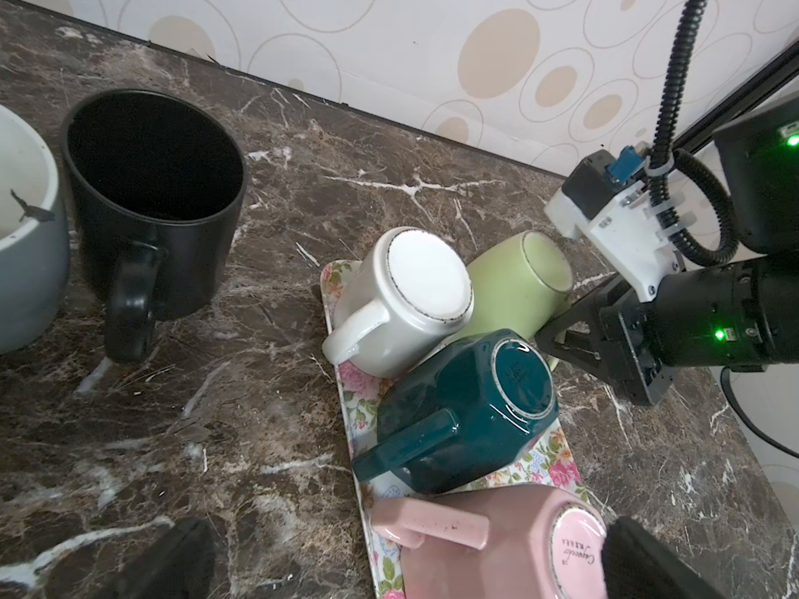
### The green mug at pixel 517,280 is where the pink mug at pixel 508,569 needs to go. Does it have to move closer to the camera or farther from the camera?
Farther

### The teal mug at pixel 464,409 or the white mug at pixel 409,300: which is closer to the fingertips of the gripper?
The teal mug

### In the frame, is the pink mug at pixel 508,569 left or right of the gripper jaws?
Right

### with the green mug at pixel 517,280 as reference, is the pink mug at pixel 508,569 up or down in the image
Down

### Holding the green mug at pixel 517,280 in place, would the gripper need a rightward shift to come in line with it? (Y/N)
Y

